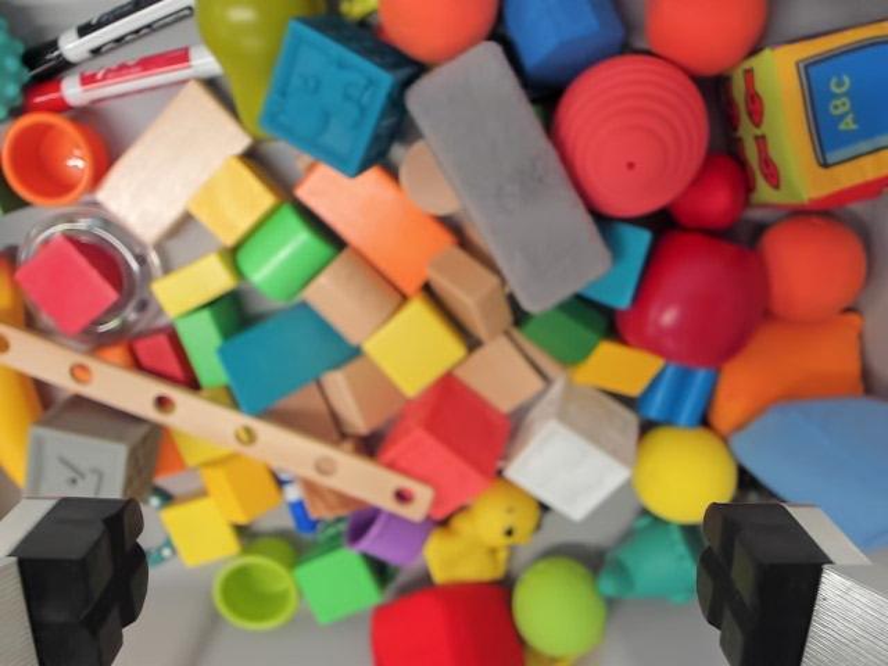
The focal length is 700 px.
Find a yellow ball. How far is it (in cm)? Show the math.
Pixel: (684, 472)
Edge pixels: (685, 429), (685, 523)
Size in pixels = 523 − 429 = 94 px
Physical size ≈ 5.8 cm
Depth = focal length × physical size / size in pixels = 700 × 5.8 / 94 = 43.2 cm
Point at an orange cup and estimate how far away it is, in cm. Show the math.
Pixel: (46, 156)
Edge pixels: (54, 114), (54, 206)
Size in pixels = 206 − 114 = 92 px
Physical size ≈ 5.3 cm
Depth = focal length × physical size / size in pixels = 700 × 5.3 / 92 = 40.3 cm
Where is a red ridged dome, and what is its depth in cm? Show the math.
Pixel: (632, 133)
Edge pixels: (599, 62), (669, 203)
Size in pixels = √((669 − 599)² + (203 − 62)²) = 157 px
Physical size ≈ 7.9 cm
Depth = focal length × physical size / size in pixels = 700 × 7.9 / 157 = 35.2 cm
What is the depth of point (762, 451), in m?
0.398
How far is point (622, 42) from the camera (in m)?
0.365
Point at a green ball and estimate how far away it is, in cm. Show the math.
Pixel: (558, 605)
Edge pixels: (511, 611), (607, 611)
Size in pixels = 607 − 511 = 96 px
Physical size ≈ 6.2 cm
Depth = focal length × physical size / size in pixels = 700 × 6.2 / 96 = 45.2 cm
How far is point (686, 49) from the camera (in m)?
0.361
